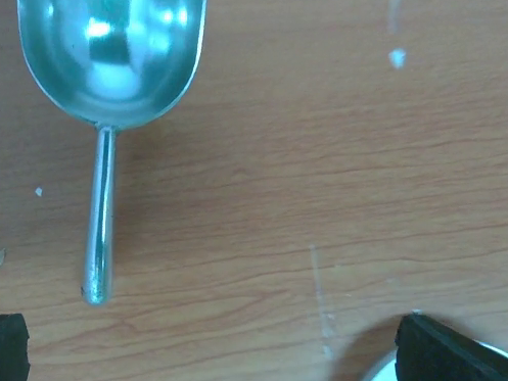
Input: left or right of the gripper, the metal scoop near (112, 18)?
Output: Left.
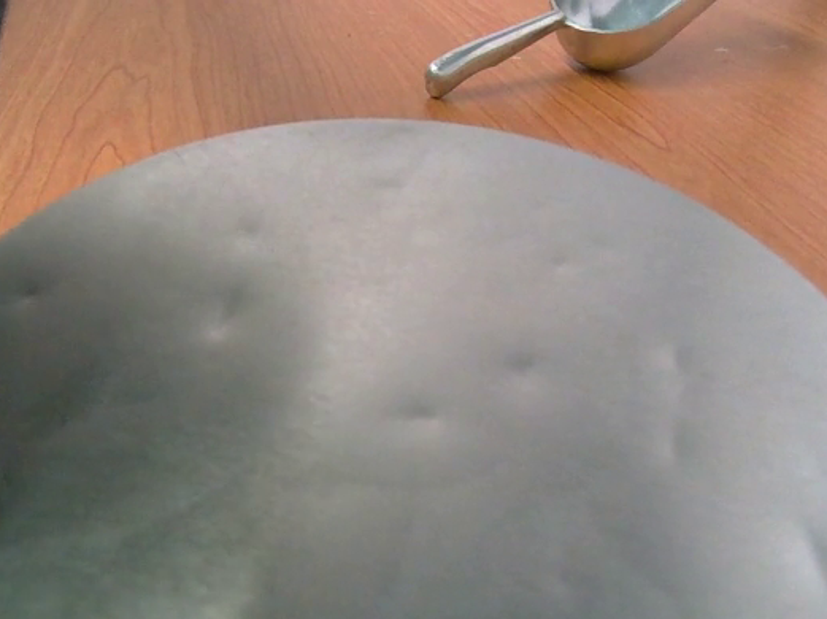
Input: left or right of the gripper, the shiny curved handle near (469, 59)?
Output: Right.
